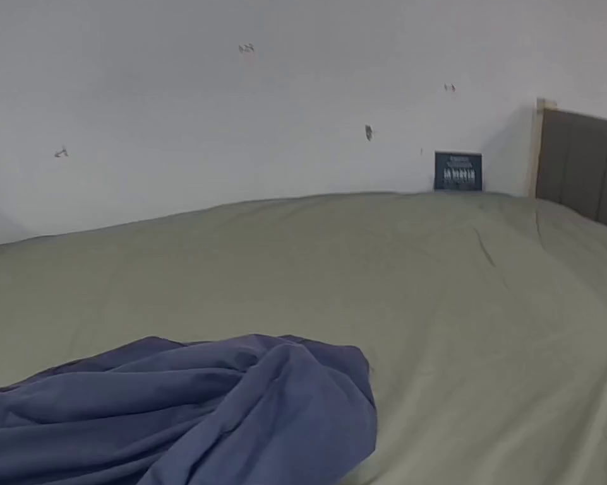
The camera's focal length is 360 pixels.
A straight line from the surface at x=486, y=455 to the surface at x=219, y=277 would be 45.5cm long.
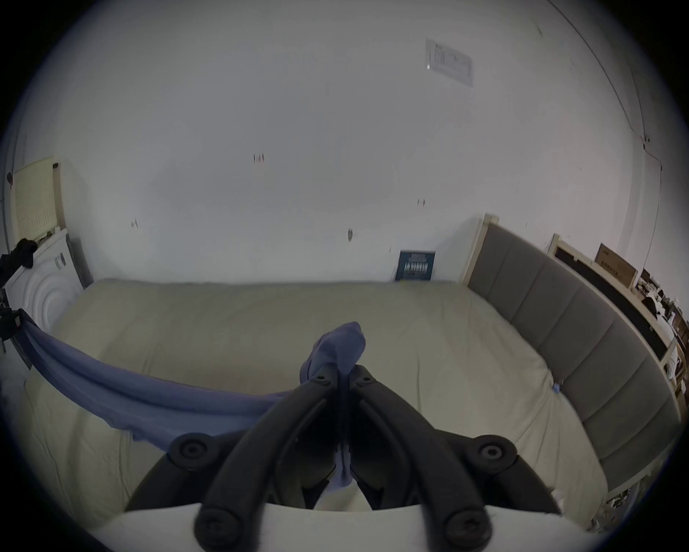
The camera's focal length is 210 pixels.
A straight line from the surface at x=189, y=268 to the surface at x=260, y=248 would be 35.3cm long.
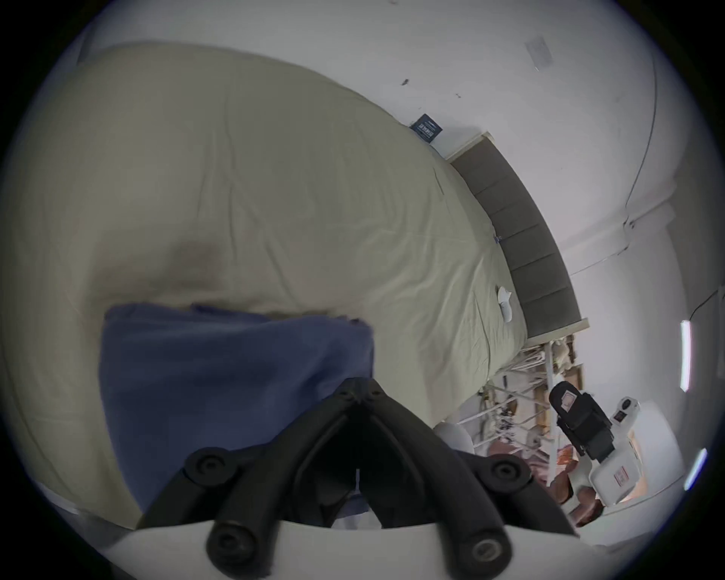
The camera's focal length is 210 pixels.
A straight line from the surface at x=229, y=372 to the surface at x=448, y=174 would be 107.4cm long.
